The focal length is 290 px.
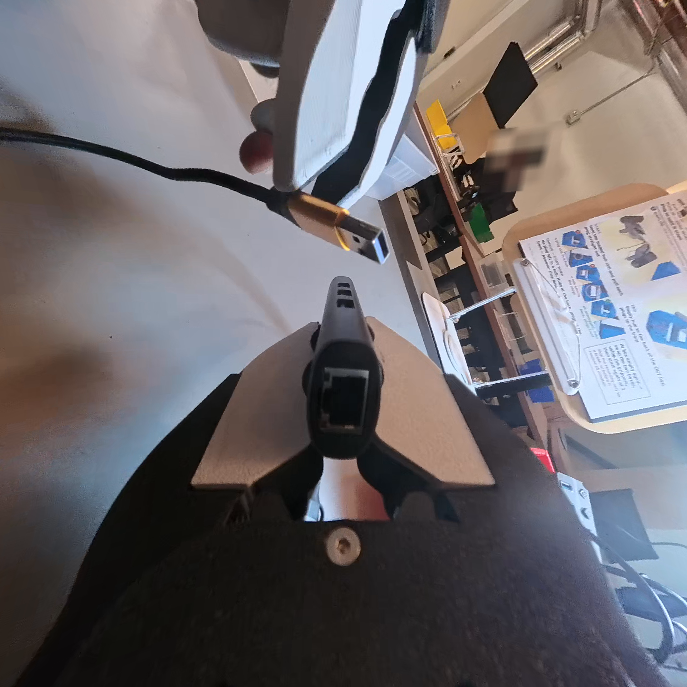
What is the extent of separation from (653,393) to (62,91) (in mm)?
638

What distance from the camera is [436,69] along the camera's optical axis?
410.2 cm

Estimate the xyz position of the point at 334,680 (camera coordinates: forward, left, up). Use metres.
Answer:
(0.037, 0.001, -0.043)

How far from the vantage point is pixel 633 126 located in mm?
3440

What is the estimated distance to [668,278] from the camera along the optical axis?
1.332 feet

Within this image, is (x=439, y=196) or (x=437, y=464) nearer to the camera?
(x=437, y=464)

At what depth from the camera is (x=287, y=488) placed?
0.228ft

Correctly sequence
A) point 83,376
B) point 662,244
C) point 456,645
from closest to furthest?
point 456,645 < point 83,376 < point 662,244

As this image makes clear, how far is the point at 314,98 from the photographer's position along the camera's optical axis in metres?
0.07

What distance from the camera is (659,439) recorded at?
3.37 metres

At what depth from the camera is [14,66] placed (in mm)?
128

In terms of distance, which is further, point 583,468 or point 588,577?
point 583,468

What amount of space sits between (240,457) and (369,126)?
11.2cm

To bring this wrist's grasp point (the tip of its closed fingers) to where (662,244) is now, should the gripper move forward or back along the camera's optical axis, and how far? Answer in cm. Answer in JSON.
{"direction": "forward", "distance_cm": 27.0}

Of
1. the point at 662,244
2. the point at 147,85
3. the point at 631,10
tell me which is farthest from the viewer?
the point at 631,10

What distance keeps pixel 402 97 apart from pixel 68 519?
19.8cm

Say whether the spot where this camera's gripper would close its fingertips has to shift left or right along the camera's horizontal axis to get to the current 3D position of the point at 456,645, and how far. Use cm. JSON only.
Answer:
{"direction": "right", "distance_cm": 1.6}

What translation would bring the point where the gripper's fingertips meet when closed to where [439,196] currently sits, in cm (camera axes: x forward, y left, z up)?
(158.7, -57.8, 87.4)

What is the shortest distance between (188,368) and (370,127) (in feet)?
0.44

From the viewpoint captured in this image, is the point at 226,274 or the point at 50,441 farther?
the point at 226,274

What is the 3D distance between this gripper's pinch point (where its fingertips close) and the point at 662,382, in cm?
49.9

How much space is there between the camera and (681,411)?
0.38 meters

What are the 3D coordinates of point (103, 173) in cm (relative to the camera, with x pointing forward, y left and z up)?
(14.5, 12.1, 8.5)

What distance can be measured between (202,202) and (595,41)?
19.736 feet

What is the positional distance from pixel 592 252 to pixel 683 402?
23.4cm

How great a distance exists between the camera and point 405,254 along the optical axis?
528mm

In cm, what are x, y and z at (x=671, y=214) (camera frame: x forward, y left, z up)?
(41.8, -47.5, 18.7)
